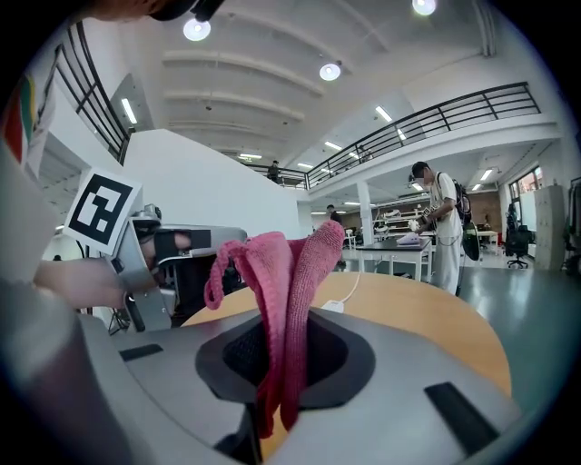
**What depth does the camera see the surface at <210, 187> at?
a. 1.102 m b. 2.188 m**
b

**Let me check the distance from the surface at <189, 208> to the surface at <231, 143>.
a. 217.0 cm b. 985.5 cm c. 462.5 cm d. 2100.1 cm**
c

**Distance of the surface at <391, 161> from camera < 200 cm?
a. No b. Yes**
a

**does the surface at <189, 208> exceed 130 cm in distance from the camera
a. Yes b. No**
a

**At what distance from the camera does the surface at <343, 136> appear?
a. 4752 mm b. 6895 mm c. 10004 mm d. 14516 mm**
a

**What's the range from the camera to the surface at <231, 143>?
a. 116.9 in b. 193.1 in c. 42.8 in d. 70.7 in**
b

